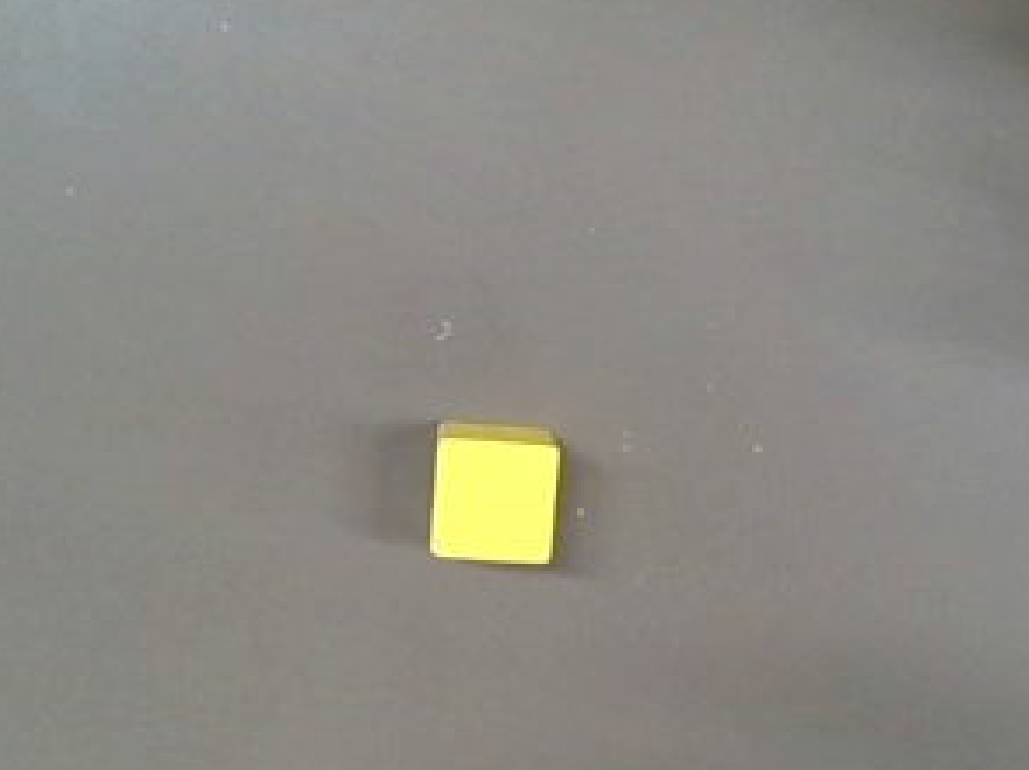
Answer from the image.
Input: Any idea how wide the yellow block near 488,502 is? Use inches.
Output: 2.0 inches
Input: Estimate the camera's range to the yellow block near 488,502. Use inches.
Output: 21.7 inches
